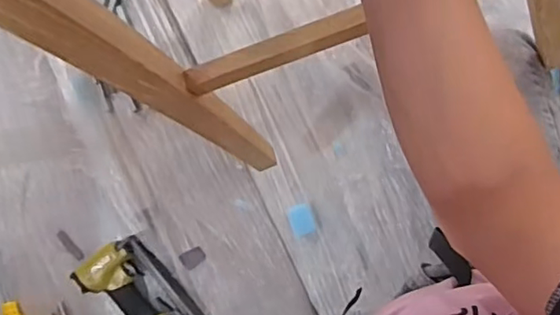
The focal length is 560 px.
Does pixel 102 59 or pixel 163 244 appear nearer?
pixel 102 59

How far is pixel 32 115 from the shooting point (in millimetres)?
1093

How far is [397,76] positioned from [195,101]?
1.092 feet

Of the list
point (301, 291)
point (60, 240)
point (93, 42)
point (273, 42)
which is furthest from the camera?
point (60, 240)

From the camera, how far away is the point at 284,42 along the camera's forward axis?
1.936 feet

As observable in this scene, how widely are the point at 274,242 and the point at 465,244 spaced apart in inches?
23.33

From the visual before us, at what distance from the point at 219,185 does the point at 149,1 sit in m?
0.314

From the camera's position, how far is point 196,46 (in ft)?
3.224

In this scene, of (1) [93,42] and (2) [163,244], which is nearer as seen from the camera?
(1) [93,42]

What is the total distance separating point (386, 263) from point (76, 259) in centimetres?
55.0

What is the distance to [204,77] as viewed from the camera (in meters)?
0.621

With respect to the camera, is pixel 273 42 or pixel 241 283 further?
pixel 241 283

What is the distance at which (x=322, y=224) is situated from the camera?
0.896 meters

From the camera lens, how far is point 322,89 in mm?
880

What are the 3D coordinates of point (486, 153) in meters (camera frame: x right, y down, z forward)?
(0.128, -0.003, 0.333)

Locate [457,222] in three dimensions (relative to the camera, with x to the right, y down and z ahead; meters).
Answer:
(0.119, 0.043, 0.360)

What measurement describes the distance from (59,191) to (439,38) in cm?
89.3

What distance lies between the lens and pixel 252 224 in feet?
3.115

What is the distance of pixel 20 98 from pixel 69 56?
0.609m

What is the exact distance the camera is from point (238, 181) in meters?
0.954

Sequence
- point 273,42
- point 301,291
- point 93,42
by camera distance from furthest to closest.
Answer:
1. point 301,291
2. point 273,42
3. point 93,42

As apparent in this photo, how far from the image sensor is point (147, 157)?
39.97 inches

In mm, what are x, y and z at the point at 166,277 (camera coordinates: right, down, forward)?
(-177, 201, 995)
